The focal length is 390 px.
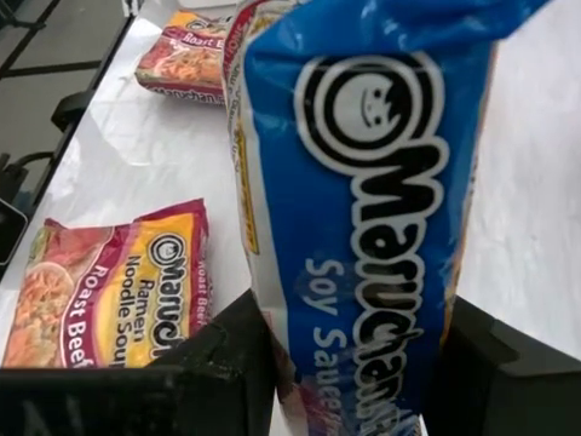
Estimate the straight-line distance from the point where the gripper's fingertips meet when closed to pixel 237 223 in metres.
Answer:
0.169

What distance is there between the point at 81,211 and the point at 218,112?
0.134 meters

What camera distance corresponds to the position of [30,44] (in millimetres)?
2253

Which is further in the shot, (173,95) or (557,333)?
(173,95)

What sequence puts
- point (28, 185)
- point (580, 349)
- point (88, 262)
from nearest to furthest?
point (580, 349)
point (88, 262)
point (28, 185)

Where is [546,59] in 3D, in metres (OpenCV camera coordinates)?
(0.201, -0.124, 0.304)

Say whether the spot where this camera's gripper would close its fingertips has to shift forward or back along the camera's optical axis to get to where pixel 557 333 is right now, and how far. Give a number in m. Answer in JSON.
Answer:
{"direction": "forward", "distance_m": 0.090}

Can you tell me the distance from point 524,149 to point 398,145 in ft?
0.845

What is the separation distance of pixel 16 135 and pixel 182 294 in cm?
203.7

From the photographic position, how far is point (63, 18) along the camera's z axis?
7.723 feet

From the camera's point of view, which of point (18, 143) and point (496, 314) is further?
point (18, 143)

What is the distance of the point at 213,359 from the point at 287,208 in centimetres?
2.6

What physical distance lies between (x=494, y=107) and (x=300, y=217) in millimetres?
284

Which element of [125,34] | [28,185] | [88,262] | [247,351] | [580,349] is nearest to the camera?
[247,351]

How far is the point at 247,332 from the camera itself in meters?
0.070

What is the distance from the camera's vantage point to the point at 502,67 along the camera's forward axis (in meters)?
0.308

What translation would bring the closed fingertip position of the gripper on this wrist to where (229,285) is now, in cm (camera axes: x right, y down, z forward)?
(-5.0, 2.3, 13.8)

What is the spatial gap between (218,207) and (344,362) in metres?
0.219

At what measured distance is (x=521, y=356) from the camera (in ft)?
0.197

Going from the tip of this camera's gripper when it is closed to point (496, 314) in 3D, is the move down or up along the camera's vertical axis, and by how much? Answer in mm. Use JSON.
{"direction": "down", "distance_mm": 33}

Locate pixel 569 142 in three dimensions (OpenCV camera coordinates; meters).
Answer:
(0.188, -0.051, 0.260)

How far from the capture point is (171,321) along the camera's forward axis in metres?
0.209

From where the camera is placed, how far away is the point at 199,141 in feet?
1.050

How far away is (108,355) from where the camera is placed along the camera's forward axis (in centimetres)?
20.0

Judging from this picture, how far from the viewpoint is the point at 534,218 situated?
0.235 meters

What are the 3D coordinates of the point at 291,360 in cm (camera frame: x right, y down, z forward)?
(0.0, 2.8, 7.7)

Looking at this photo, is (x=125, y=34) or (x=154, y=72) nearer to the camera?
(x=154, y=72)
